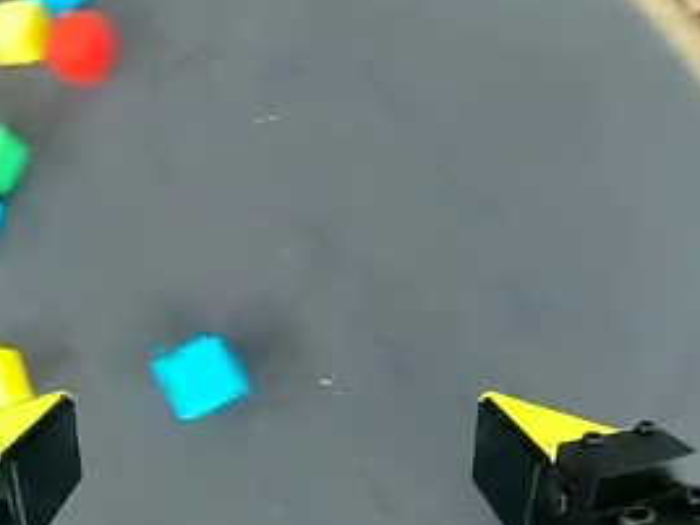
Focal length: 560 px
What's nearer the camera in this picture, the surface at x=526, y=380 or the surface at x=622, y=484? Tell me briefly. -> the surface at x=622, y=484
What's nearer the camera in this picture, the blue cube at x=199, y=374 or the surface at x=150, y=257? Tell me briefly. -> the blue cube at x=199, y=374
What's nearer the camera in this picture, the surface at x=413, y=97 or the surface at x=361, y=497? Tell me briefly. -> the surface at x=361, y=497
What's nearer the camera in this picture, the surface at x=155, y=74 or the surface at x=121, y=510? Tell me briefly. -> the surface at x=121, y=510
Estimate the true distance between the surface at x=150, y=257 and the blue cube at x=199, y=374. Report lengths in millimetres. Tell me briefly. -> Around 77 millimeters.
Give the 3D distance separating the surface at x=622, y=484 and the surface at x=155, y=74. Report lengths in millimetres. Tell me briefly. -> That's roughly 315 millimeters.
